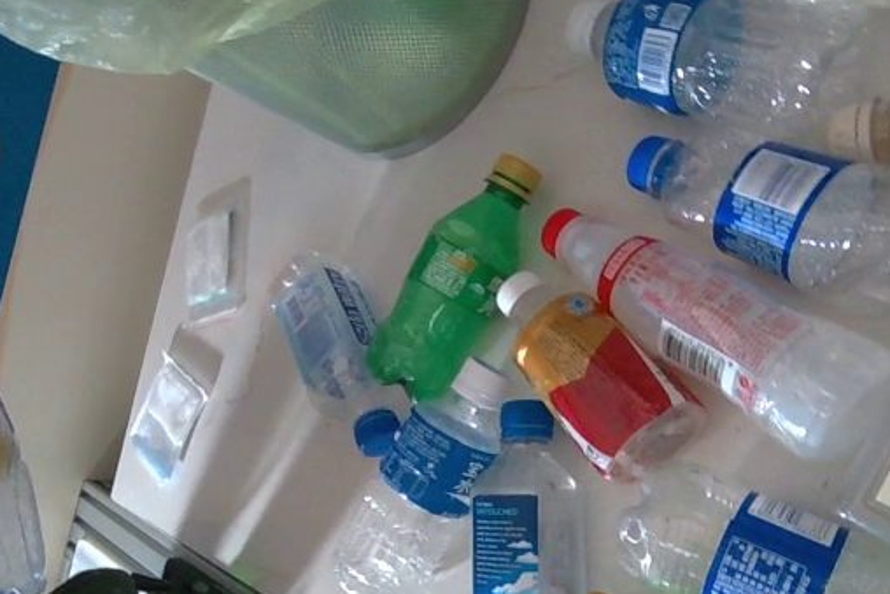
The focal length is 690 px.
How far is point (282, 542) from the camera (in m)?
0.55
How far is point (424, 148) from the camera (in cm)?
52.0
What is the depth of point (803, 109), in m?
0.32
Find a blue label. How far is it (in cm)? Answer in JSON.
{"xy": [780, 551], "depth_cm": 27.8}
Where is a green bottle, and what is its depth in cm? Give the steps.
Location: (444, 309)
Edge pixels: (404, 382), (523, 162)
Size in the image = sqrt((523 - 404)**2 + (382 - 162)**2) = 250 px
Real size ~ 15.2 cm
Distance = focal length * real size / size in the image = 690 * 15.2 / 250 = 42.0 cm
